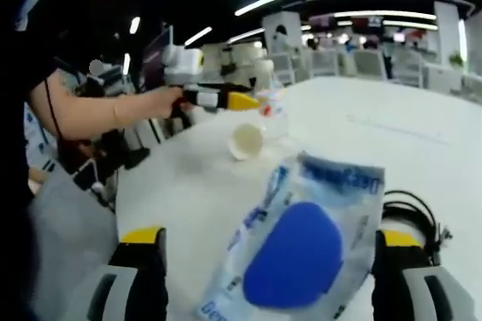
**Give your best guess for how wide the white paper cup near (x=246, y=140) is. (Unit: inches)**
2.7

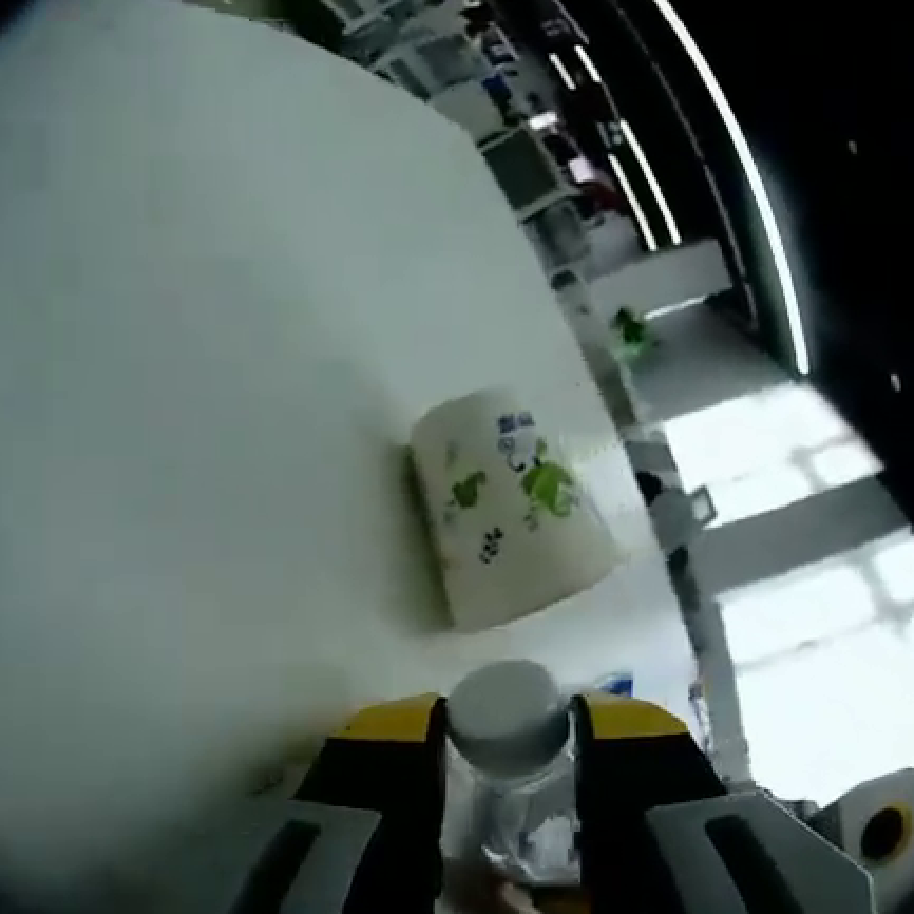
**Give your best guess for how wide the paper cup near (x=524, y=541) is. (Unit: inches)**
2.2

